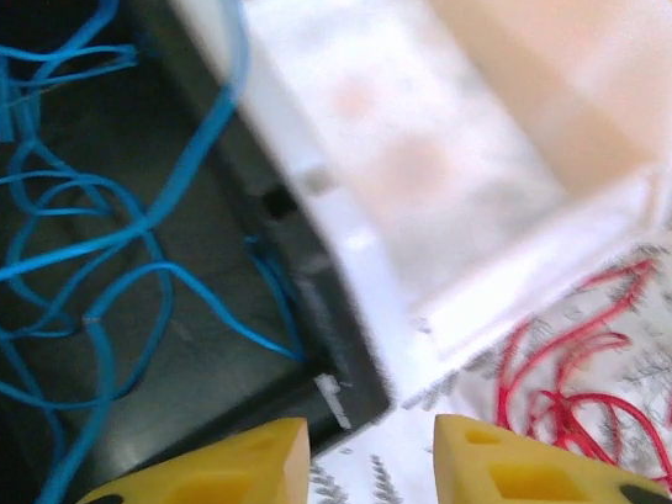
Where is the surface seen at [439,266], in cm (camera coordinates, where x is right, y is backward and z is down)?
(4.0, -18.3, 0.6)

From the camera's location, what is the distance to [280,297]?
173 mm

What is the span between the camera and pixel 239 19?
0.377 ft

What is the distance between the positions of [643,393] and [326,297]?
146mm

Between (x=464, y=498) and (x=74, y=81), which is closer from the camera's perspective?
(x=464, y=498)

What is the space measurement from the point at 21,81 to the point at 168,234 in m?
0.072

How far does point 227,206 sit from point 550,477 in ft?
0.470

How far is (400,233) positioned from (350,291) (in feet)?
0.264

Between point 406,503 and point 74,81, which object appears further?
point 74,81

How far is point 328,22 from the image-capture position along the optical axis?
0.207 metres

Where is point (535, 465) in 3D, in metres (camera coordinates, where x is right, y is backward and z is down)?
(0.030, -0.069, 0.032)

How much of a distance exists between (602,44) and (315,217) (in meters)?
0.115

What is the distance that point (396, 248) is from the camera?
0.600 feet

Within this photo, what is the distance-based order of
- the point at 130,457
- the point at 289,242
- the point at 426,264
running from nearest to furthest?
the point at 289,242 → the point at 130,457 → the point at 426,264

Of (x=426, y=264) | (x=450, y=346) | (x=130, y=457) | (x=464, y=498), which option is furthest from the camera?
(x=426, y=264)

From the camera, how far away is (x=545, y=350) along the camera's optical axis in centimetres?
17.8

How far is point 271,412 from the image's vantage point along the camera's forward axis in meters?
0.125

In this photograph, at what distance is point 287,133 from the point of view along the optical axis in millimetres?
109

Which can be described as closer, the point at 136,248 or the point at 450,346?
the point at 450,346

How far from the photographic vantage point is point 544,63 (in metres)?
0.173

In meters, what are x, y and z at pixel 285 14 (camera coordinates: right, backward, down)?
(-0.021, -0.207, -0.101)

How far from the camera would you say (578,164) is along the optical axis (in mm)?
183

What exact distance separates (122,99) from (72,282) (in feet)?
0.249
